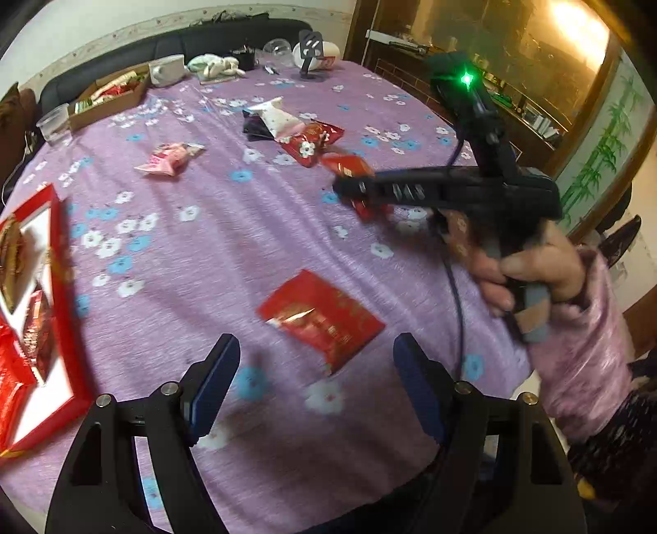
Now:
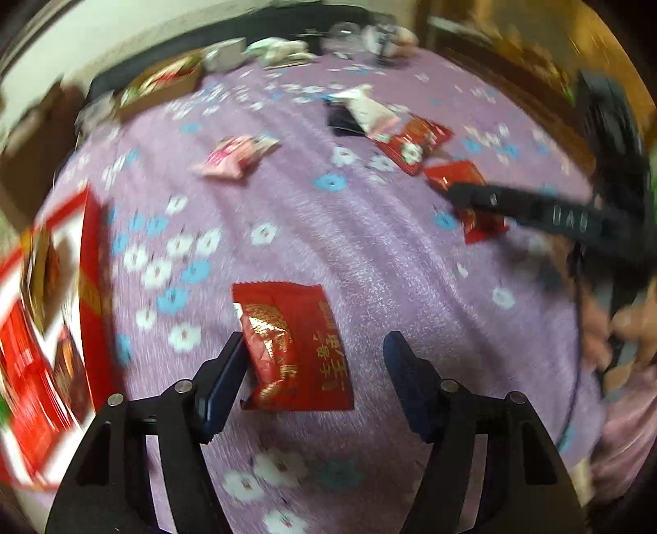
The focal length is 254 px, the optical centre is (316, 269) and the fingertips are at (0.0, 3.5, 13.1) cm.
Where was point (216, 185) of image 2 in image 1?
[155, 182]
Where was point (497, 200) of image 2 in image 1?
[364, 183]
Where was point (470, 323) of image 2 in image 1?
[348, 267]
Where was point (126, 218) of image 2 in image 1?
[83, 211]
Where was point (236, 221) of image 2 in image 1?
[169, 206]
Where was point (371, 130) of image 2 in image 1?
[278, 134]
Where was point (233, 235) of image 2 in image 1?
[167, 216]
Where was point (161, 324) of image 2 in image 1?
[112, 282]
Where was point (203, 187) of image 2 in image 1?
[144, 183]
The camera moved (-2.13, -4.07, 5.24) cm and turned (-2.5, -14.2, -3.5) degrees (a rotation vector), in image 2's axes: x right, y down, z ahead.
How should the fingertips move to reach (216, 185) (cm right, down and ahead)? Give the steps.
In image 1: (155, 182)
Lens distortion: too large to triangulate
Depth by eye ≈ 19.6 cm
Right of the camera ≈ -8.5 cm
Down from the camera ≈ -7.2 cm
From the fingertips = (right, down, depth) - fingertips = (-8.5, -7.2, 19.6) - (0.0, 3.5, 13.1) = (-8.5, -10.7, 6.5) cm
Between the fingers? no
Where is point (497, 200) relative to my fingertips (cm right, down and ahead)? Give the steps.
In image 1: (364, 183)
Lens distortion: too large to triangulate
Depth by eye ≈ 12.3 cm
Right of the camera ≈ 11.2 cm
Down from the camera ≈ -4.3 cm
From the fingertips = (right, down, depth) - fingertips = (11.2, -4.3, 12.3) - (0.0, 3.5, 13.1) = (11.2, -7.8, -0.8) cm
Between the fingers? no
